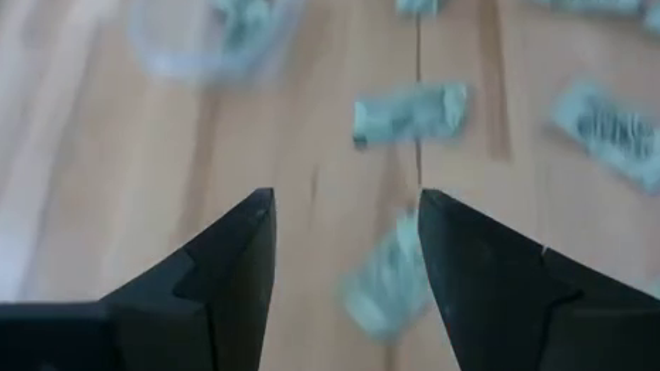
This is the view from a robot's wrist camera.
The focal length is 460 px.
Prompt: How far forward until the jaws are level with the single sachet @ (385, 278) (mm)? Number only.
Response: 82

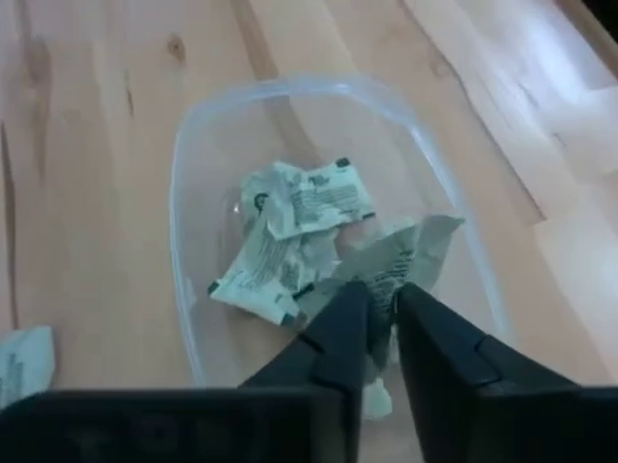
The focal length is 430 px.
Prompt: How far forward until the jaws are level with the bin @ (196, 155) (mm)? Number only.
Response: 103

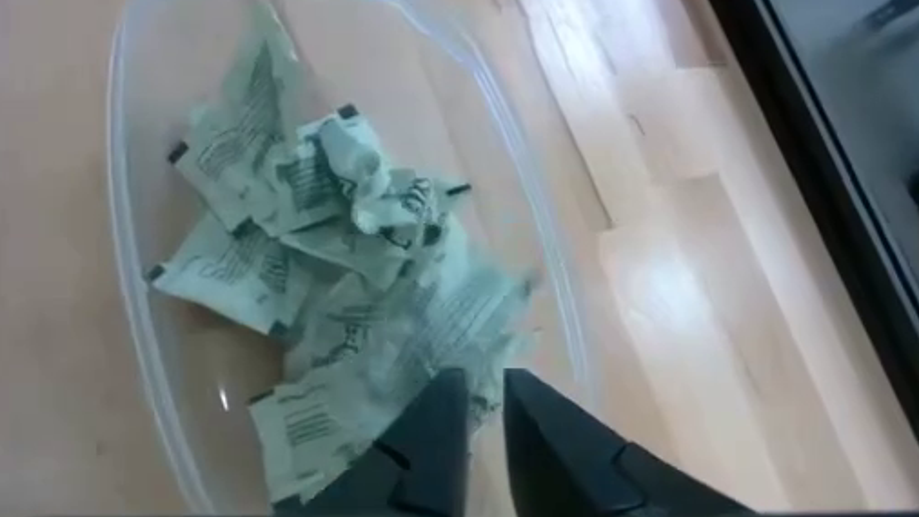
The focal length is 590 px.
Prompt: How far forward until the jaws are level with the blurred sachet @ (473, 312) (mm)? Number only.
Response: 35

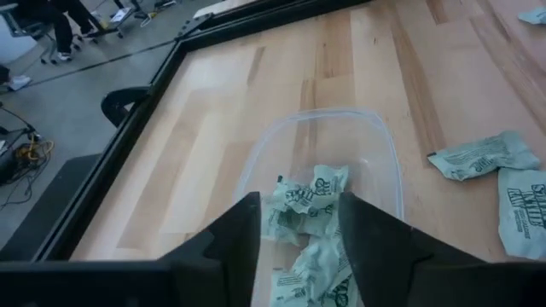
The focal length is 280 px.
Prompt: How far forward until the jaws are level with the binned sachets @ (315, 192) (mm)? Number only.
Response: 81

